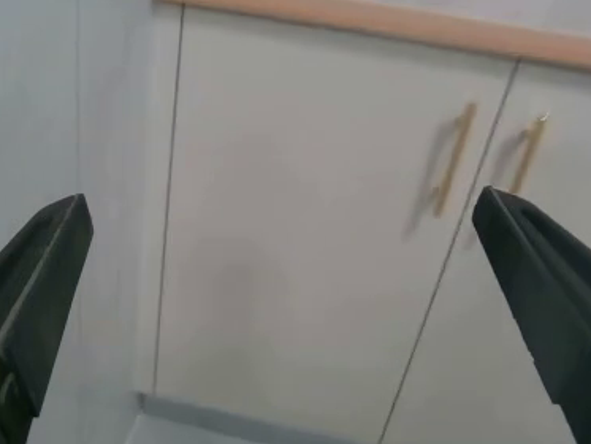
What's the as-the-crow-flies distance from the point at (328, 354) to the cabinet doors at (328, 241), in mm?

195mm

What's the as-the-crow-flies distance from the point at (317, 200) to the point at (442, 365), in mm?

328mm

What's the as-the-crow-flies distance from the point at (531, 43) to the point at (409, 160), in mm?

179mm

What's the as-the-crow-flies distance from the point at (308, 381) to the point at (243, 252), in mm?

249mm

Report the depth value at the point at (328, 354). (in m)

0.799m

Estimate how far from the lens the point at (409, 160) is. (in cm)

65.9cm

